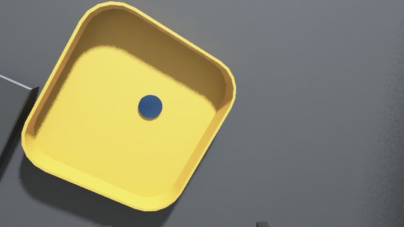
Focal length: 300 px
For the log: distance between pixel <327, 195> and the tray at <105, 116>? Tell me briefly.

Approximately 9.8 inches.

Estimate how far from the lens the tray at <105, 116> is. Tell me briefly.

Depth: 10.2 inches.

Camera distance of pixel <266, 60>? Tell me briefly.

About 11.2 inches.

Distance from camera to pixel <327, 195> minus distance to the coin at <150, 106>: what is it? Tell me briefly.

2.6 inches farther.

